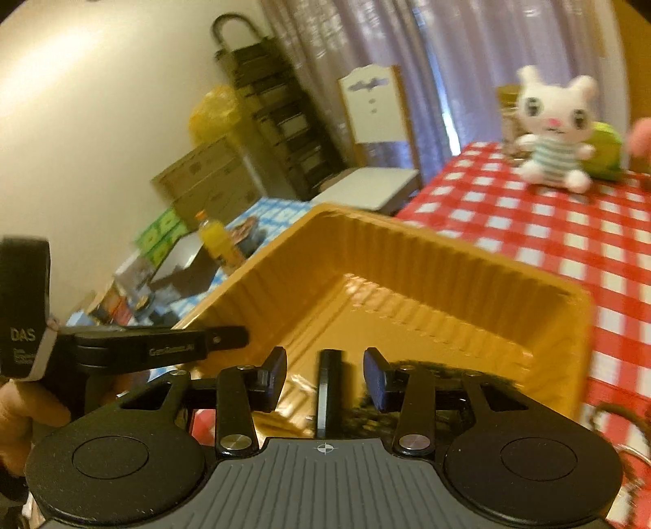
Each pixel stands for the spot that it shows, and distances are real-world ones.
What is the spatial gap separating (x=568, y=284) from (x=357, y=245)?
0.193 metres

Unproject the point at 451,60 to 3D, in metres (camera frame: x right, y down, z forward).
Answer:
(0.590, -1.034, 1.058)

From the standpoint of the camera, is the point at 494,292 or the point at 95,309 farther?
the point at 95,309

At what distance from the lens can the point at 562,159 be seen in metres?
0.308

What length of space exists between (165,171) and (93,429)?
1.450m

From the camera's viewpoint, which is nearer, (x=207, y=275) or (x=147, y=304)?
(x=147, y=304)

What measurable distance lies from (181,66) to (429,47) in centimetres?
143.2

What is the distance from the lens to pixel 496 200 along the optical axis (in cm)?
38.0

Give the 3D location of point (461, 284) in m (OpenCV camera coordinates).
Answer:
(0.113, 0.002, 0.236)

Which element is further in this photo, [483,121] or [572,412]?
[483,121]

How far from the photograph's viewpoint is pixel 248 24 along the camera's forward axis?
1.536 metres

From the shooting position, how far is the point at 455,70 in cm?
108.4

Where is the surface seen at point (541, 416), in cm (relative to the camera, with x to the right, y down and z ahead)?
(5.4, 3.4, 5.7)

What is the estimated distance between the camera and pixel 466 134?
1.281m

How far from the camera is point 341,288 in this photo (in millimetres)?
310

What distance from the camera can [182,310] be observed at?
39.34 inches

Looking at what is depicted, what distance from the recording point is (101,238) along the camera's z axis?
1392 millimetres

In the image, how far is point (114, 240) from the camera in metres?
1.445

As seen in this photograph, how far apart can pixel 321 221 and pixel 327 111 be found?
6.335 feet

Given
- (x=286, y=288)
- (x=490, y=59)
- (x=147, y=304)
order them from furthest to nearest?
(x=490, y=59)
(x=147, y=304)
(x=286, y=288)

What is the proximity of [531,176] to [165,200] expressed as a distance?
1.432 m

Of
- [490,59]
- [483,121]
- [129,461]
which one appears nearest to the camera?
[129,461]

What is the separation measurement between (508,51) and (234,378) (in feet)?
4.928
